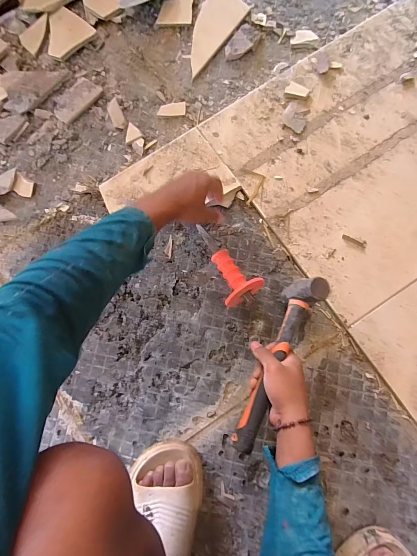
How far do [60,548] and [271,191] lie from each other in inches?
22.02

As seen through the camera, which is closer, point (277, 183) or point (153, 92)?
point (277, 183)

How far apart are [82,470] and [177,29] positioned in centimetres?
83.2

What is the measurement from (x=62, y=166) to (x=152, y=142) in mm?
197

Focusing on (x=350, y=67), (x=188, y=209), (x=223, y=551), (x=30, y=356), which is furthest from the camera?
(x=350, y=67)

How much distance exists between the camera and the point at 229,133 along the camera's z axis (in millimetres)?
596

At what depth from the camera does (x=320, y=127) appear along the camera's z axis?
1.919 feet

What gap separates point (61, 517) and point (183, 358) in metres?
0.39

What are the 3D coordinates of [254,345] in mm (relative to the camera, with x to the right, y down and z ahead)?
(74, 108, 463)

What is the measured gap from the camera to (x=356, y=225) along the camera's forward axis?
0.55 m

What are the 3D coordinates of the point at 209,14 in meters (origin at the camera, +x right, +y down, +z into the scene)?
(0.003, -0.578, 0.634)

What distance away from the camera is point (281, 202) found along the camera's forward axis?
0.56 metres

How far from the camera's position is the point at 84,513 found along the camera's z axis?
6.34 inches

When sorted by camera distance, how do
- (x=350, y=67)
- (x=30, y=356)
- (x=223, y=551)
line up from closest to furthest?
(x=30, y=356) → (x=223, y=551) → (x=350, y=67)

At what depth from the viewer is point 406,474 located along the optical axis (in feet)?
1.62

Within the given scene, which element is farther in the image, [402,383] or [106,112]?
[106,112]

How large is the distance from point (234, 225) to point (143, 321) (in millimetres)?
257

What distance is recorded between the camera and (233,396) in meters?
0.52

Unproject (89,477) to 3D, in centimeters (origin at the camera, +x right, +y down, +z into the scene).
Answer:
(-7.3, 12.2, 17.8)

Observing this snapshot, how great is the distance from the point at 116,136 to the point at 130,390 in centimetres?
51.5

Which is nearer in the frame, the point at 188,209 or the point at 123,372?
the point at 188,209

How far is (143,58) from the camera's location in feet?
2.12

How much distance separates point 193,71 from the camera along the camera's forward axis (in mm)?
625
